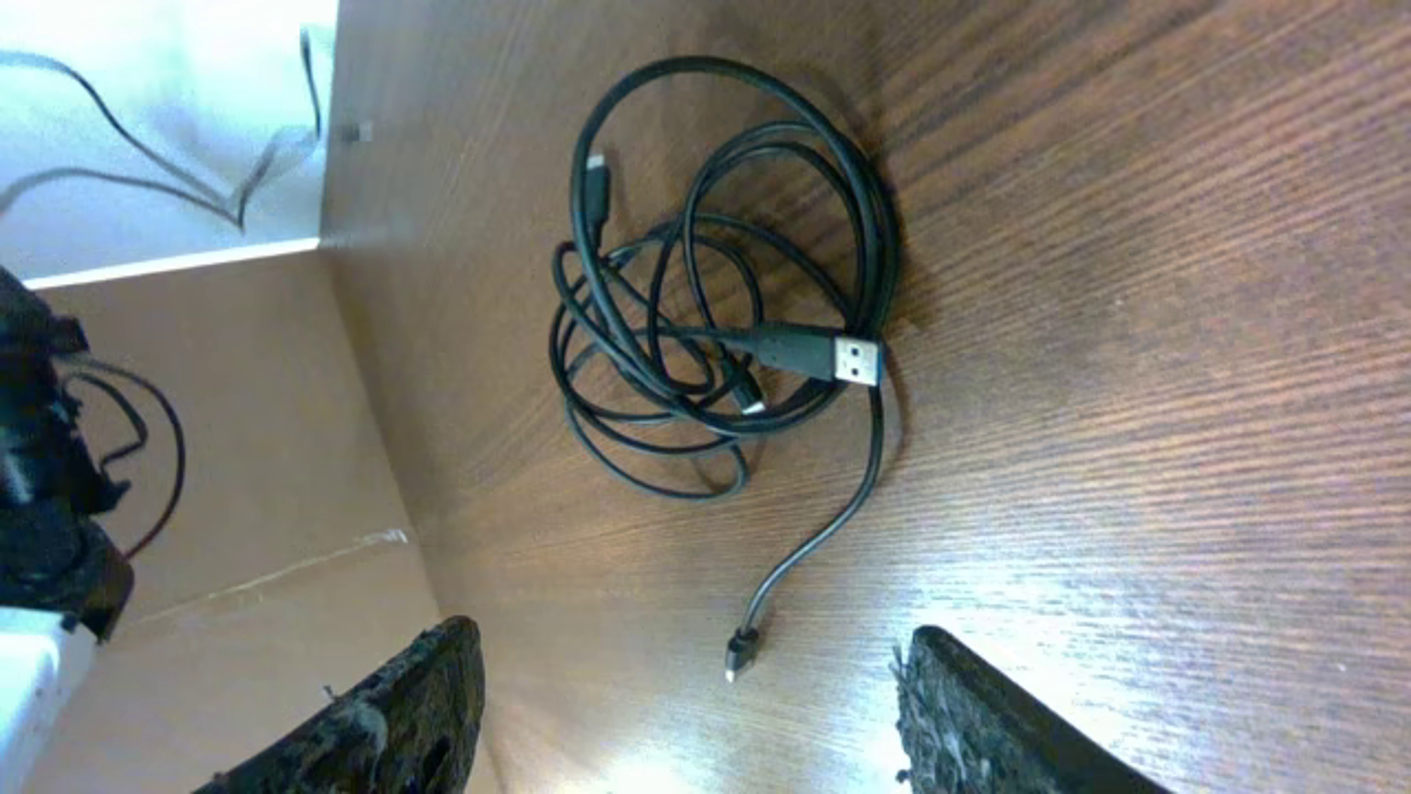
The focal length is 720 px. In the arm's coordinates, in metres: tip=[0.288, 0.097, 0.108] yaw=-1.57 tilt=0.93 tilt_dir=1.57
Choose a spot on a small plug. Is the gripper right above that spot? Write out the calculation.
Small plug: at (741, 649)
Spot straight below the gripper: (1127, 421)
Error right in the image: about -0.117 m
Error up in the image: about -0.152 m
Image right, in the arm's axes = (cos(yaw), sin(yaw)) = (cos(-1.57), sin(-1.57)) = (0.001, -1.000)
Image up, in the arm's axes = (-sin(yaw), cos(yaw)) = (1.000, 0.001)
Move = error right * image right + error up * image up = -0.117 * (0.001, -1.000) + (-0.152) * (1.000, 0.001) = (-0.152, 0.117) m
Goal = tip + move = (0.288, 0.097) + (-0.152, 0.117) = (0.136, 0.214) m
Length of the move = sqrt((-0.152)^2 + 0.117^2) = 0.192 m
Lined up (within 0.02 m)? 0.192 >= 0.02, so no
